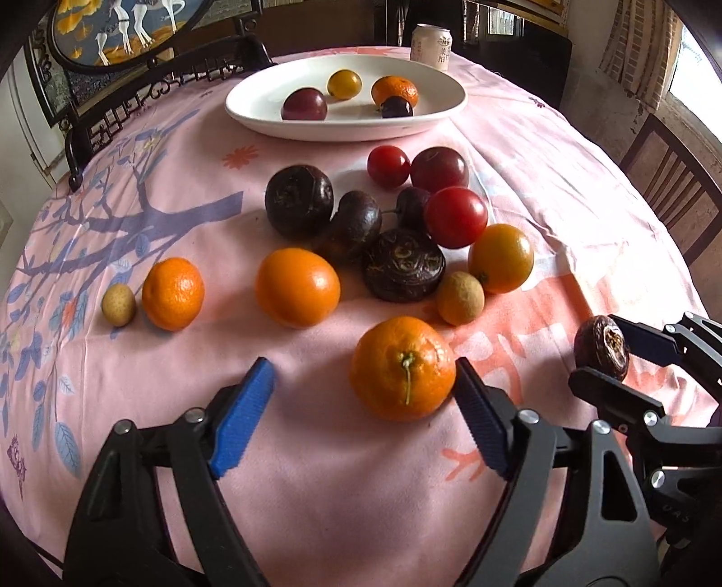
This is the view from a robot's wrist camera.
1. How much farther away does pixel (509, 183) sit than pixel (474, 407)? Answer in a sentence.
Pixel (509, 183) is farther from the camera than pixel (474, 407) by 4 inches.
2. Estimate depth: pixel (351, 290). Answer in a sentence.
Relative to the camera, pixel (351, 290) sits at a depth of 6 inches.
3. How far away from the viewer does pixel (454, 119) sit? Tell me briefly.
By my estimate, pixel (454, 119) is 10 inches from the camera.
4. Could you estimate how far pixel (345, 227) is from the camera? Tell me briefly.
The range from the camera to pixel (345, 227) is 5 inches.
